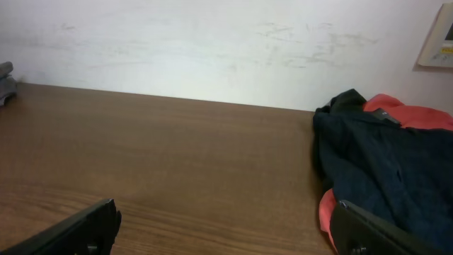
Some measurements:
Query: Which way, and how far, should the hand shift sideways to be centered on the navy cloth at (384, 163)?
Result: My estimate is 23.2 centimeters to the right.
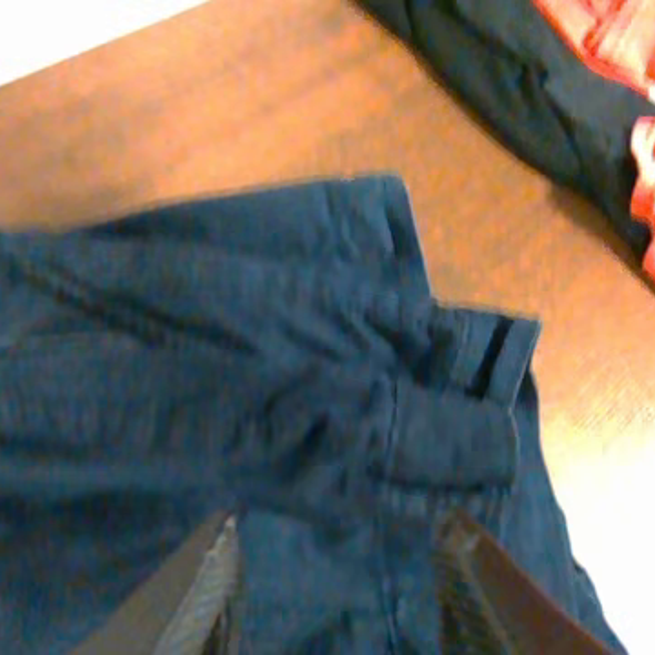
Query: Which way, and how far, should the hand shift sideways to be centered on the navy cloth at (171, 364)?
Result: My estimate is 6.8 centimeters to the left.
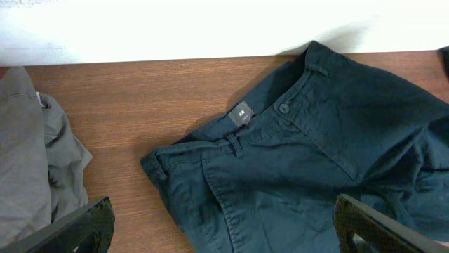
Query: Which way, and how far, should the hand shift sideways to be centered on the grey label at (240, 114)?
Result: My estimate is 2.7 centimeters to the right.
